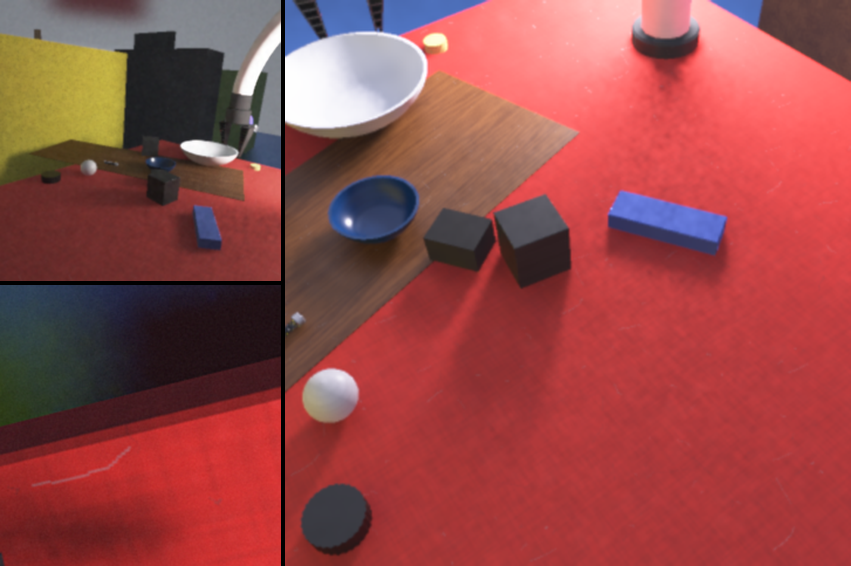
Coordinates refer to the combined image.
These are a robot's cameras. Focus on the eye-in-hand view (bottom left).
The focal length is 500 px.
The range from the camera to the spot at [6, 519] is 12.4 centimetres.
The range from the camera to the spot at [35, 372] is 77.0 centimetres.
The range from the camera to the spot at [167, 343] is 73.2 centimetres.
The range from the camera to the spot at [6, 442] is 12.8 centimetres.
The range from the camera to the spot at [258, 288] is 69.1 centimetres.
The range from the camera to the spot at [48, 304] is 73.4 centimetres.
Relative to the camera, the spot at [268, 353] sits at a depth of 71.9 centimetres.
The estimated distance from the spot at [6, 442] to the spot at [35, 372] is 65.7 centimetres.
